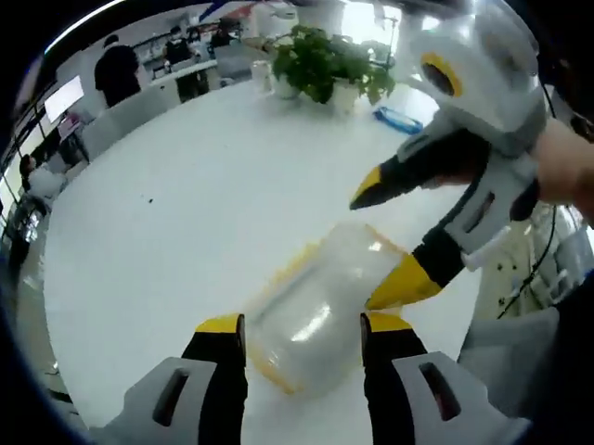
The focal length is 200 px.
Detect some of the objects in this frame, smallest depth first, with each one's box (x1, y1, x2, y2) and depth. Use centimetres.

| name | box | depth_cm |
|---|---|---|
| green potted plant | [273, 25, 394, 110] | 40.0 |
| blue plastic packet | [373, 107, 423, 135] | 53.5 |

